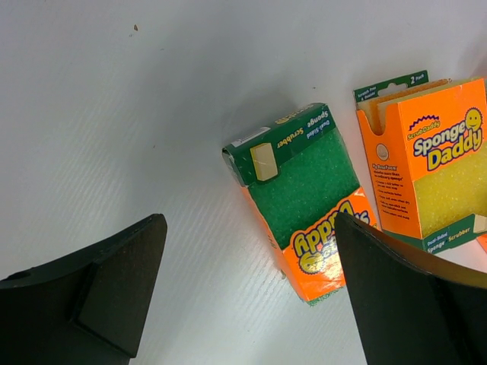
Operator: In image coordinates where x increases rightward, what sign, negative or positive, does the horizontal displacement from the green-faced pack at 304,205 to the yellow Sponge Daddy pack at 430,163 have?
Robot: Positive
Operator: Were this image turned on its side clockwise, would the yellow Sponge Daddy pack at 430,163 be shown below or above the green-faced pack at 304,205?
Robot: Below
